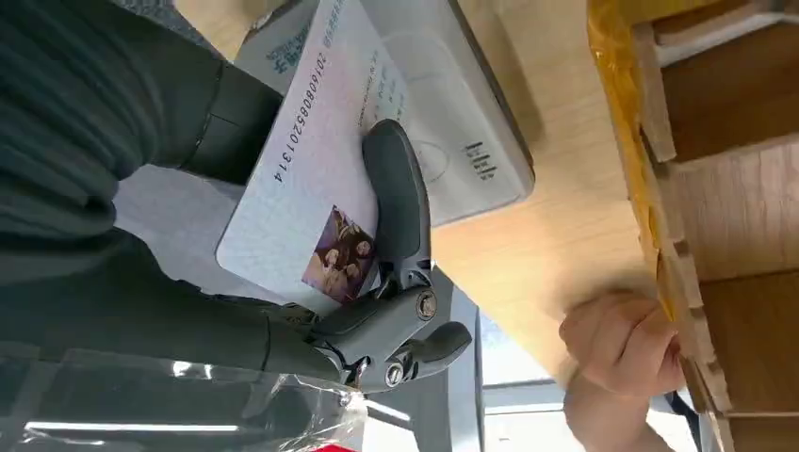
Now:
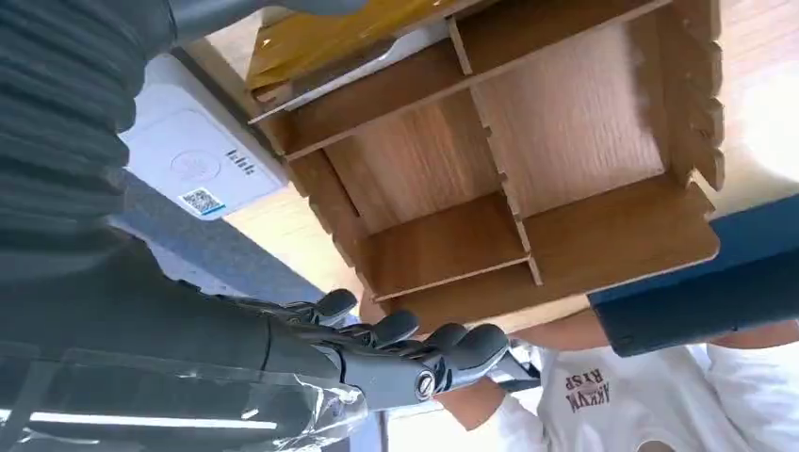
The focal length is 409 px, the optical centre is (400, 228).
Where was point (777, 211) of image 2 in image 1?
out of view
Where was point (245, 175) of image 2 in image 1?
[479, 180]
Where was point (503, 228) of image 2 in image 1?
out of view
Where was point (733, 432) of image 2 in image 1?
out of view
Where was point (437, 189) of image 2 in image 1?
out of view
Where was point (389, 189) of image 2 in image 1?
[743, 219]
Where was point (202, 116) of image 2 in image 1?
[453, 88]
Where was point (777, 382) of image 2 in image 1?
out of view
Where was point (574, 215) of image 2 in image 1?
out of view
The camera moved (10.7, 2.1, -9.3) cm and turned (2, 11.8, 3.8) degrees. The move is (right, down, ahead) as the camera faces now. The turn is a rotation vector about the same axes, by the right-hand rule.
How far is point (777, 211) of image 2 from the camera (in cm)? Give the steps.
Same point in image 1: out of view, so can't triangulate
Depth ≈ 46.5 cm
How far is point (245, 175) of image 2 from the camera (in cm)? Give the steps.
Same point in image 1: (479, 180)
Lens distortion: small
Without the rotation = (479, 180) rotated by (-2, -11.8, -3.8) degrees = (391, 193)
Shift in x = 391 − 245 = 146 px
Pixels from centre = 391 − 400 = -9 px
Depth = (focal length × move right − pixels from centre × move ahead) / shift = (409 × 10.7 − (-9) × (-9.3)) / 146 = (4376.3 − 83.7) / 146 = 4292.6 / 146 = 29.4 cm
